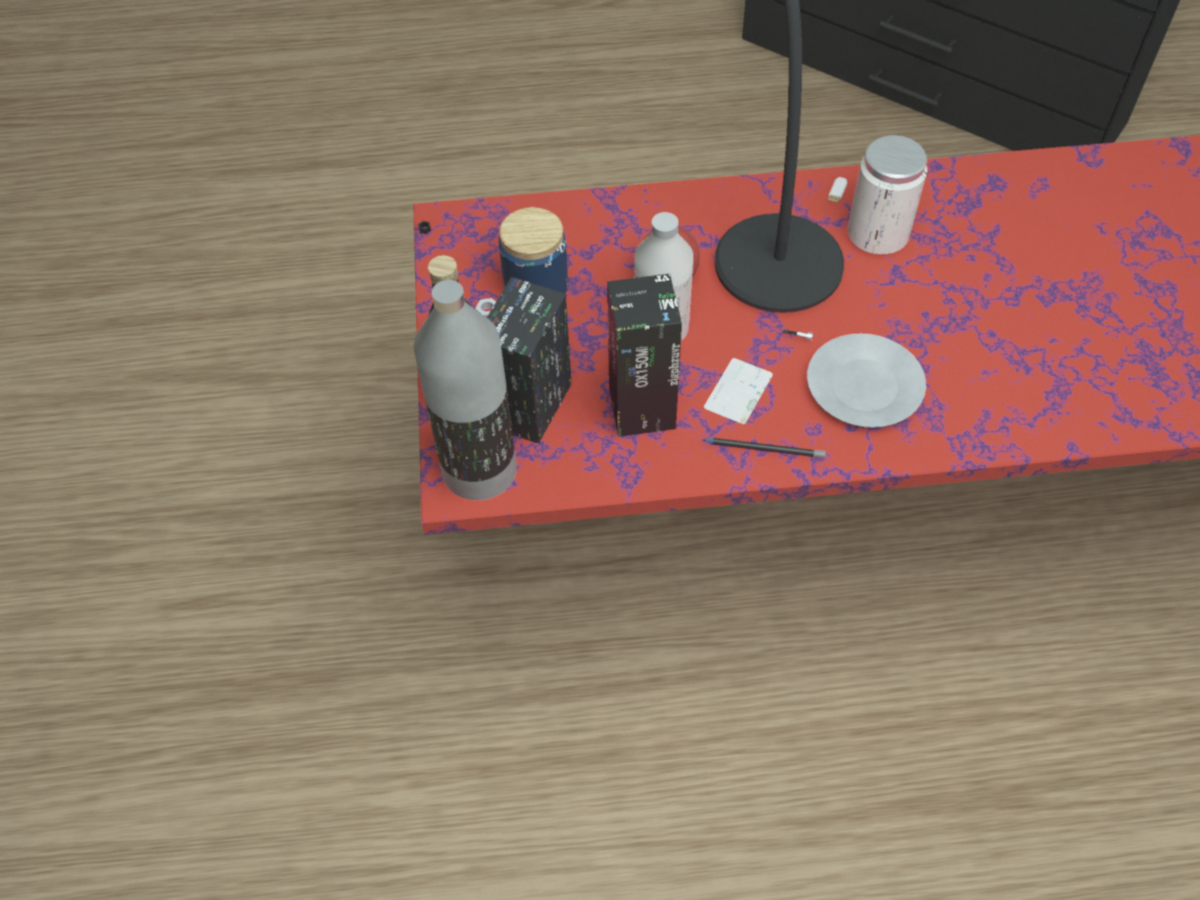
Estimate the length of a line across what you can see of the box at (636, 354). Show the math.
Physical size ≈ 7.8 cm
Endpoints: (608, 355), (679, 354)
Apparent size = √((679 - 608)² + (355 - 354)²) = 71 px
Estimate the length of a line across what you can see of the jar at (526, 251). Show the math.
Physical size ≈ 8.2 cm
Endpoints: (500, 253), (566, 249)
Apparent size = √((566 - 500)² + (253 - 249)²) = 66 px
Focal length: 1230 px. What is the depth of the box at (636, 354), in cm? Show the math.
Distance from the camera = focal length · physical size / apparent size = 1230 · 7.8 / 71 = 135.1 cm
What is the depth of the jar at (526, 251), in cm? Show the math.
Distance from the camera = focal length · physical size / apparent size = 1230 · 8.2 / 66 = 152.8 cm
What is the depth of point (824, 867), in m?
1.79
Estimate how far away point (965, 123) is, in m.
2.64
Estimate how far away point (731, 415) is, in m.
1.48
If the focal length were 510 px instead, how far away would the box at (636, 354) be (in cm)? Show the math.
Distance from the camera = focal length · physical size / apparent size = 510 · 7.8 / 71 = 56.0 cm
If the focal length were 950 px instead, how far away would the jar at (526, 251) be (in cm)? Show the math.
Distance from the camera = focal length · physical size / apparent size = 950 · 8.2 / 66 = 118.0 cm
